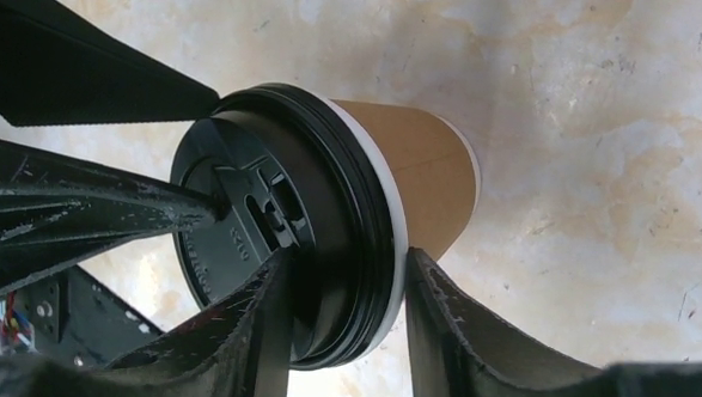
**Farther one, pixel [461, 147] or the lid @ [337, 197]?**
Pixel [461, 147], it's more distant.

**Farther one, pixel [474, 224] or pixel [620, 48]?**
Pixel [474, 224], it's more distant.

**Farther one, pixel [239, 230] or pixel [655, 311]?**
Pixel [655, 311], it's more distant.

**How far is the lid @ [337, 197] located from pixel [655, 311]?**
Close to 0.139 m.

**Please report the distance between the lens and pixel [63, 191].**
Roughly 0.133 m from the viewpoint.

